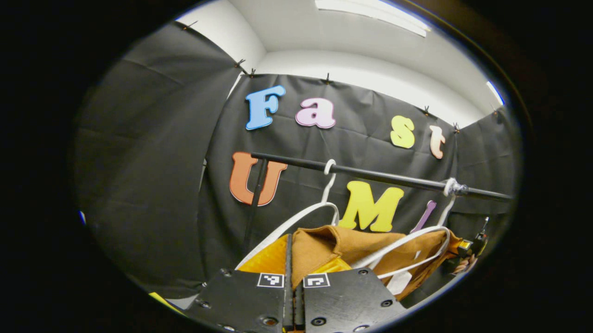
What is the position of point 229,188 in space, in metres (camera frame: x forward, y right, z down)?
(0.713, -0.352, 0.110)

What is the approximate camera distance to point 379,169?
678mm

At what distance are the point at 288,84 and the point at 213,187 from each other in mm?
849

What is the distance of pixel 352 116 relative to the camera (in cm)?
74.0

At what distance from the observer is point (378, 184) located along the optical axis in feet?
2.16

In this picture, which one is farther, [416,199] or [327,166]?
[416,199]

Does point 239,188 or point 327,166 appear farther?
point 239,188

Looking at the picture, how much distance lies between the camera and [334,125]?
0.74 m

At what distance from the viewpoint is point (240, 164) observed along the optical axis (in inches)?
28.35

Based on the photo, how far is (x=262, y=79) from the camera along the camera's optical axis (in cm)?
87.2

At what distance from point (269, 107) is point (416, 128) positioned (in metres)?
0.91

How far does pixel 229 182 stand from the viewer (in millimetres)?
718

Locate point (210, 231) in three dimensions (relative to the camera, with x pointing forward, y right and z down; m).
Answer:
(0.678, -0.494, 0.405)

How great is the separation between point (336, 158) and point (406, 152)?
1.364 ft

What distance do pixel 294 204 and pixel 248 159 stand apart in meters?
0.34

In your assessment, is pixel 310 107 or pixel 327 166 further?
pixel 310 107

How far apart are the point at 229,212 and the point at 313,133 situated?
2.135ft

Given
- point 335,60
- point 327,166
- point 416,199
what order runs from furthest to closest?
point 335,60, point 416,199, point 327,166

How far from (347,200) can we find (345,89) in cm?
76.6

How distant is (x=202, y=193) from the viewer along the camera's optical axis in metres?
0.71

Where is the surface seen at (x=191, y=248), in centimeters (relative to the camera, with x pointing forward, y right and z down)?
(57.8, -61.0, 52.0)

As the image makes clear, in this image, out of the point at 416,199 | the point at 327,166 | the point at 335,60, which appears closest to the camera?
the point at 327,166

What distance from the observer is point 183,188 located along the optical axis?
59.2cm
